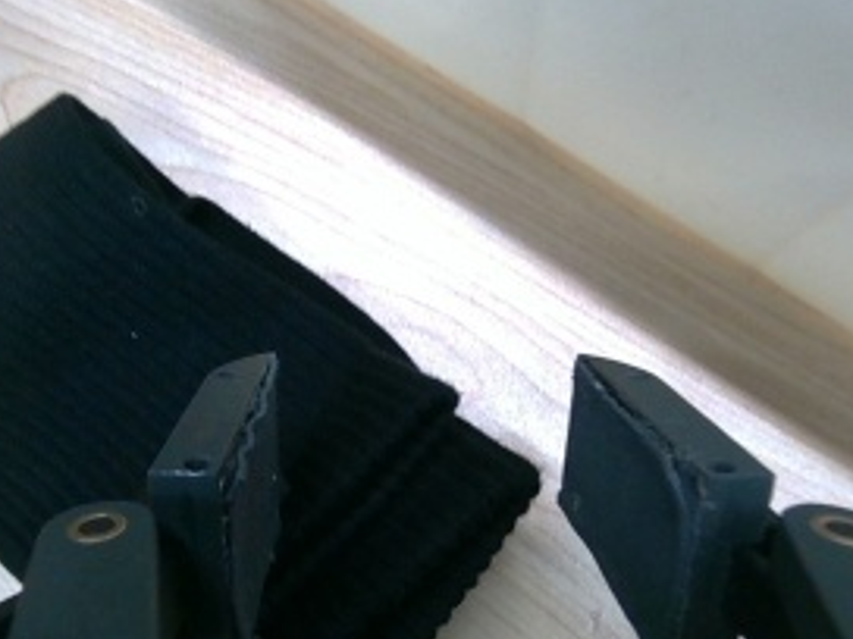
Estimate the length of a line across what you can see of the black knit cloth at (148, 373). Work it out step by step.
Real span ≈ 7.9 cm
Edge pixels: (10, 569), (247, 234)
Span in the image = √((247 − 10)² + (569 − 234)²) = 410 px
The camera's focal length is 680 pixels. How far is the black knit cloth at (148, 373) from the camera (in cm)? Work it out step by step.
Distance = focal length × real span ÷ span in the image = 680 × 7.9 ÷ 410 = 13.1 cm
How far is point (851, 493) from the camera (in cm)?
13.0
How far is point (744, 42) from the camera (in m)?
0.093
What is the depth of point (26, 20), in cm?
17.8
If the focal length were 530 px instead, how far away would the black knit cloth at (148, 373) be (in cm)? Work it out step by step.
Distance = focal length × real span ÷ span in the image = 530 × 7.9 ÷ 410 = 10.2 cm
